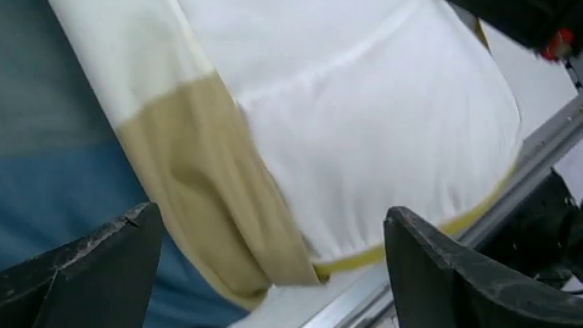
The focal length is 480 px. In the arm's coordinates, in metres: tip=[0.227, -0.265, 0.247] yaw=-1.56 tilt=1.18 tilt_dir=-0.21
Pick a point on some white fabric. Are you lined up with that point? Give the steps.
White fabric: at (376, 105)
Where the gripper would land if it went straight down: (178, 239)
Error right in the picture ~ 0.096 m
Error up in the picture ~ 0.074 m
Picture right, in the arm's axes = (cos(yaw), sin(yaw)) = (cos(-1.56), sin(-1.56)) = (0.011, -1.000)
Picture up, in the arm's axes = (-sin(yaw), cos(yaw)) = (1.000, 0.011)
Move = error right * picture right + error up * picture up = 0.096 * (0.011, -1.000) + 0.074 * (1.000, 0.011) = (0.075, -0.095) m
Target = tip + move = (0.227, -0.265) + (0.075, -0.095) = (0.302, -0.360) m
Length of the move = sqrt(0.075**2 + (-0.095)**2) = 0.121 m
Lined up (within 0.02 m)? 0.121 >= 0.02, so no
